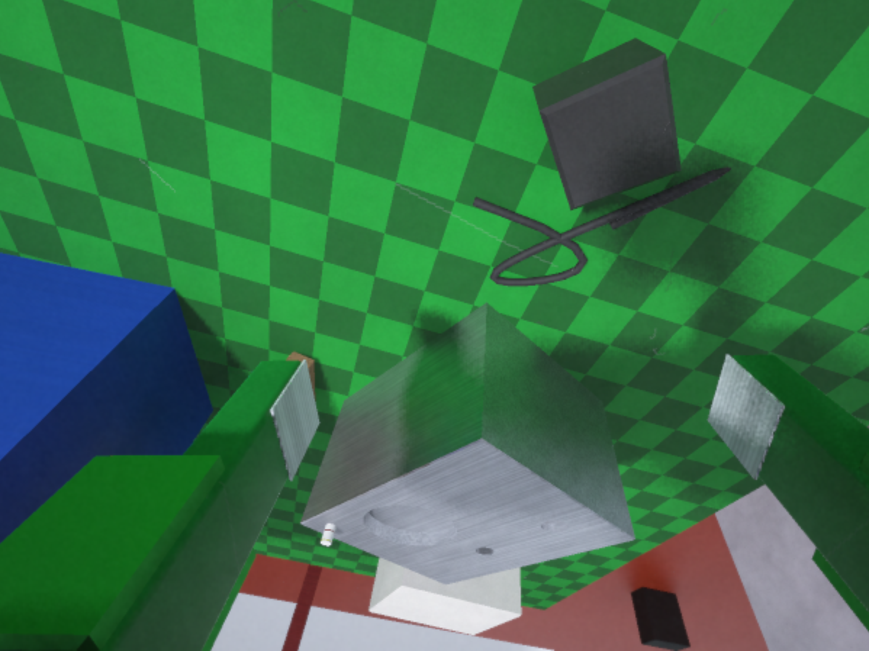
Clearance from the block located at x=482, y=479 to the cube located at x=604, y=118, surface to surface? 6.2 cm.
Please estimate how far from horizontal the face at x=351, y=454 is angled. 90 deg.
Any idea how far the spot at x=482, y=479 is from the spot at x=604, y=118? 11.7 cm.
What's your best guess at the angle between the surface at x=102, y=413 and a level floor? 90 deg.
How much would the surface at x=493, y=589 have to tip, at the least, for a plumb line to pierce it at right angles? 90 deg.
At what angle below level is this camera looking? 47 deg.
